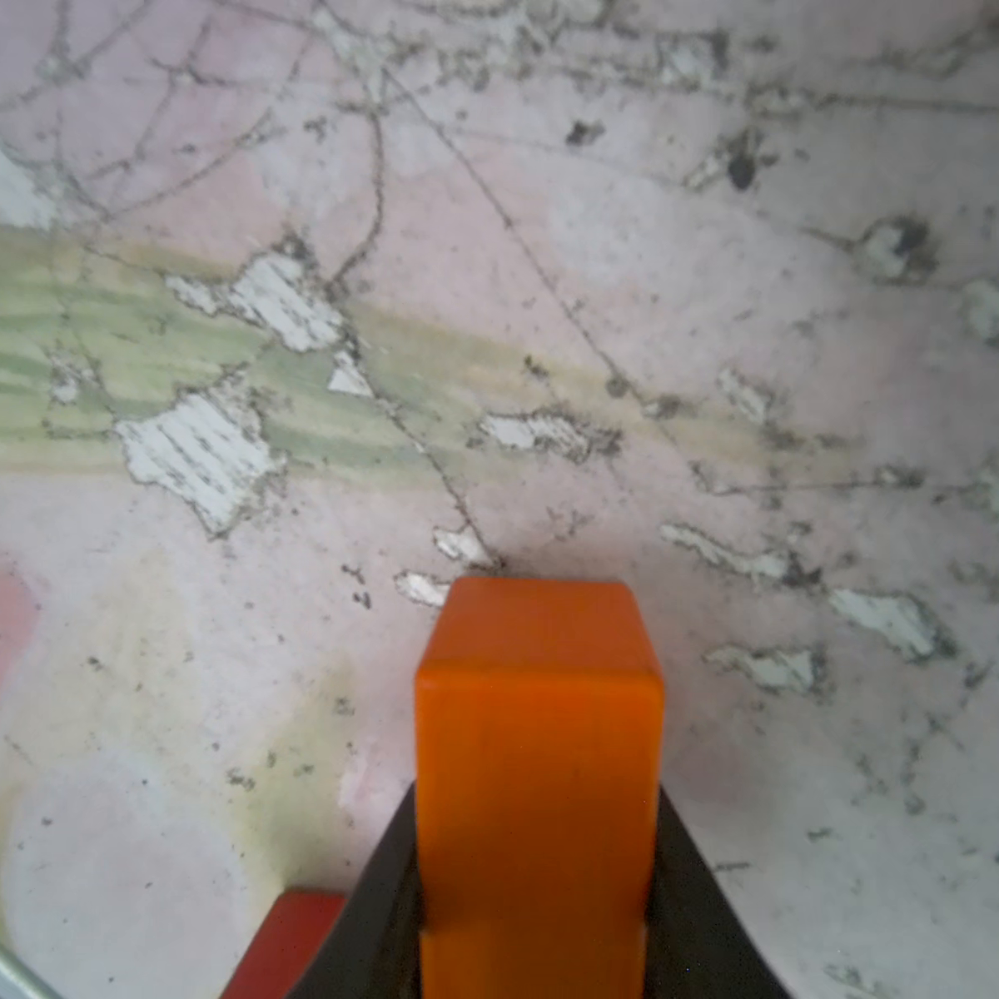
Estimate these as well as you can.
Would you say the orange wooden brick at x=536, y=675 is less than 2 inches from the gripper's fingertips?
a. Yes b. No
a

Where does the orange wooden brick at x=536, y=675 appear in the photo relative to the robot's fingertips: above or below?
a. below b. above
b

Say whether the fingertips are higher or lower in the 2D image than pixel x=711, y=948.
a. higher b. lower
a

